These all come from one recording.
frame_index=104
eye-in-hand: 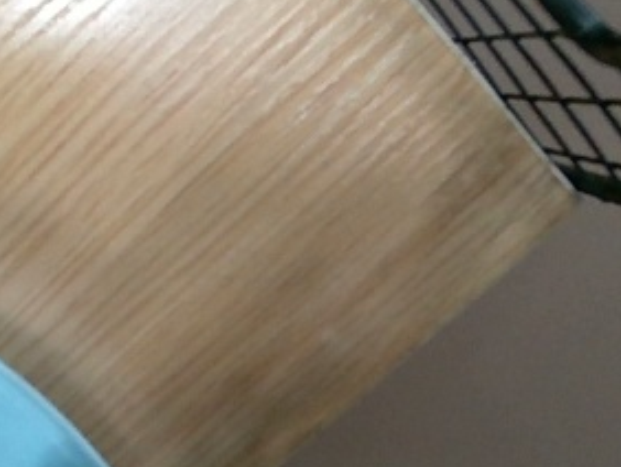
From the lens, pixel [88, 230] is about 15 centimetres away.
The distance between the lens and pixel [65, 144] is 15 centimetres.
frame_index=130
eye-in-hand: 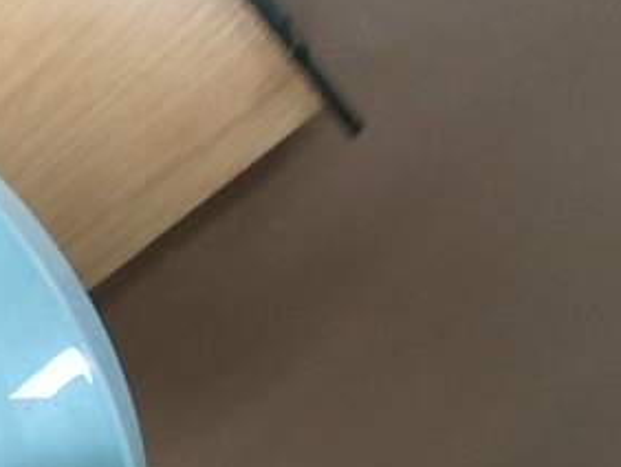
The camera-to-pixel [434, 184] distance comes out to 49 centimetres.
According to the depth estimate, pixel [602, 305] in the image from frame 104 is 34 centimetres from the camera.
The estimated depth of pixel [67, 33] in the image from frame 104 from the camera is 15 centimetres.
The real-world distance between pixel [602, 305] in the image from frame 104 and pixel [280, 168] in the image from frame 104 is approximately 22 centimetres.
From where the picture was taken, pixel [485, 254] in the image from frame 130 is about 50 centimetres away.
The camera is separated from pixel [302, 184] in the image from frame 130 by 49 centimetres.
